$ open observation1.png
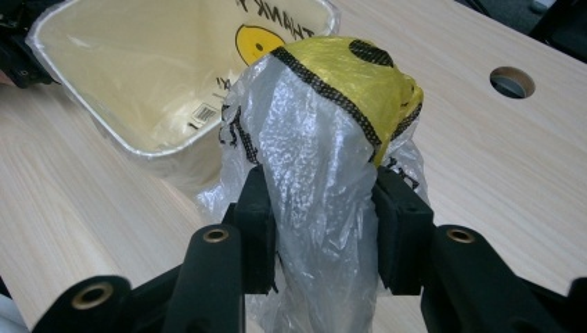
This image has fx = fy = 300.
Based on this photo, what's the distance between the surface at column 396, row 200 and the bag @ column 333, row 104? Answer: 0.030 m
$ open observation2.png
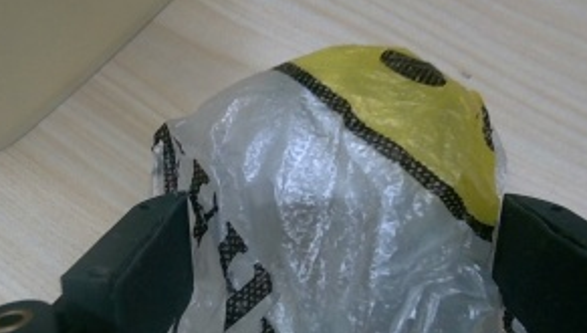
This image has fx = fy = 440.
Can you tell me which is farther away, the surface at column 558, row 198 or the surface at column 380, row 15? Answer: the surface at column 380, row 15
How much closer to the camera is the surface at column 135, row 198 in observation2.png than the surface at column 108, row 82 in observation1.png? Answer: 0.108 m
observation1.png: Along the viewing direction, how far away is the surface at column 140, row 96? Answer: 0.284 m
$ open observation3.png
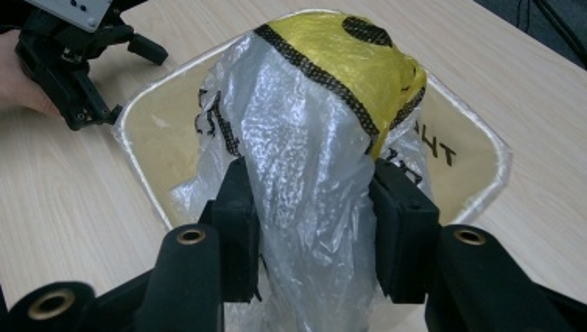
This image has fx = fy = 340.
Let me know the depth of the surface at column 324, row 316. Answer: 0.082 m
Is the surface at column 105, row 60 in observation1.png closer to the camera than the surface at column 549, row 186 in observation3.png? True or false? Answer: true
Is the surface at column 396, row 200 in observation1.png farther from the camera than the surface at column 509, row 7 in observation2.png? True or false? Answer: false
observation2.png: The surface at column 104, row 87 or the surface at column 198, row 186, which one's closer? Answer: the surface at column 198, row 186
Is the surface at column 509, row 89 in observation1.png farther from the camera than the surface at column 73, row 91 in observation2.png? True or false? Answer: true
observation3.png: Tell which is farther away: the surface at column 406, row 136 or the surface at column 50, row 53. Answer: the surface at column 50, row 53
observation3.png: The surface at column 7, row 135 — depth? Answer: 0.348 m
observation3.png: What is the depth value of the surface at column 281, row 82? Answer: 0.086 m
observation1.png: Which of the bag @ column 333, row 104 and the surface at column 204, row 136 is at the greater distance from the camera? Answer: the surface at column 204, row 136
